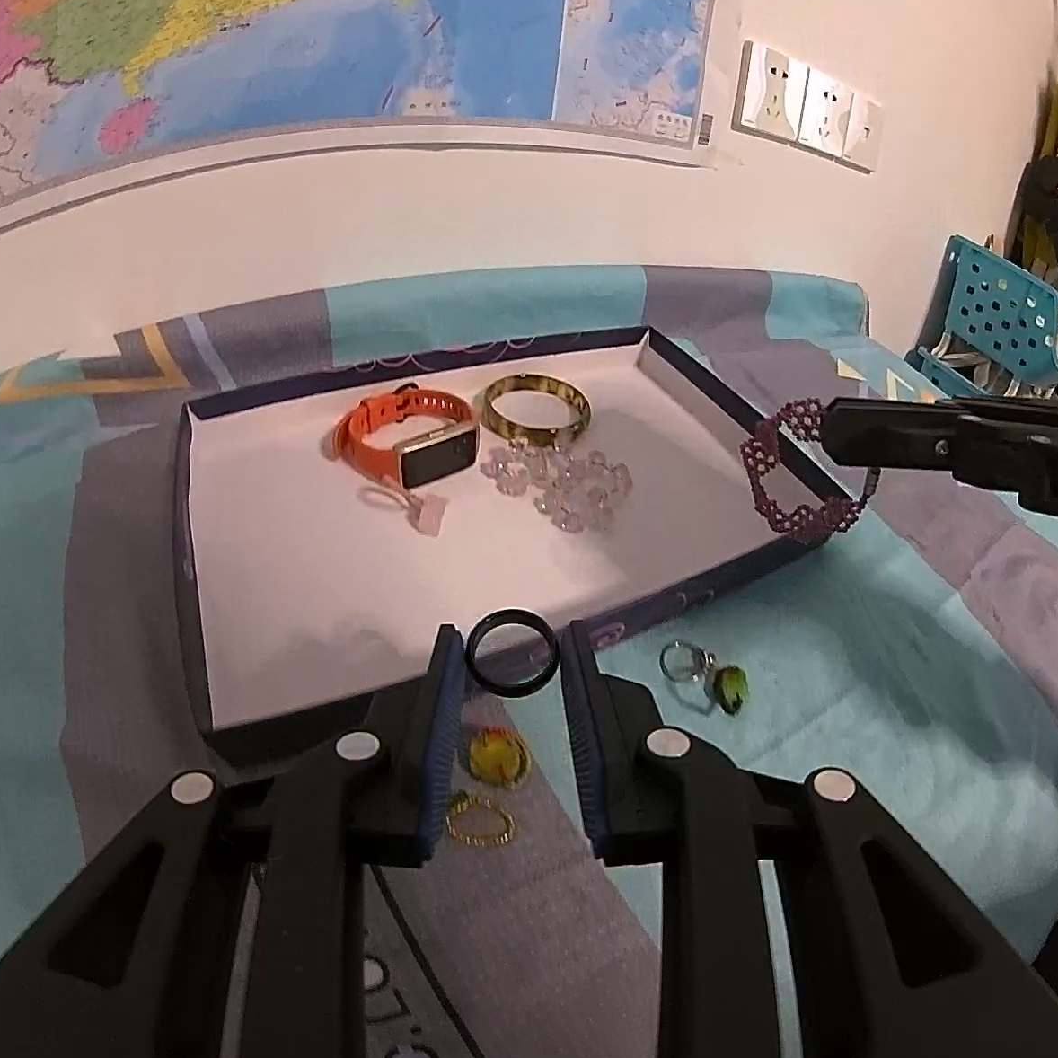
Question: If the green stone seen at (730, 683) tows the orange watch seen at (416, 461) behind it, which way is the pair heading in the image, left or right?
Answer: right

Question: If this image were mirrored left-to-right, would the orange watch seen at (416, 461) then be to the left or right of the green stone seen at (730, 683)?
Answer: right

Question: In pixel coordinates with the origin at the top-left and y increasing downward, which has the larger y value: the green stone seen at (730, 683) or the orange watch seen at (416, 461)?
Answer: the green stone

